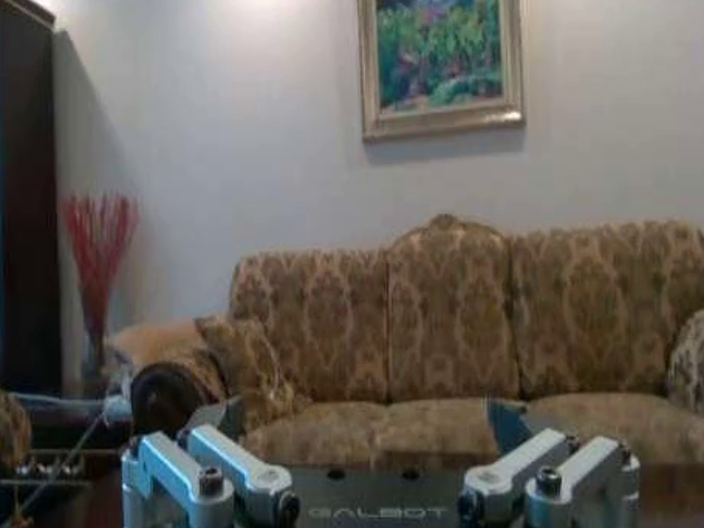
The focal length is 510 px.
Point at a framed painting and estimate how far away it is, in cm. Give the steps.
Position in the image: (440, 20)
Edges: (360, 47), (519, 40)
Span in the image = √((519 - 360)² + (47 - 40)²) = 159 px
Physical span ≈ 76.0 cm
Distance = focal length · physical span / span in the image = 510 · 76.0 / 159 = 243.8 cm
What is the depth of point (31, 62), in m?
2.726
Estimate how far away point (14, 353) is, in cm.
254.3
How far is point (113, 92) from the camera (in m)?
2.831
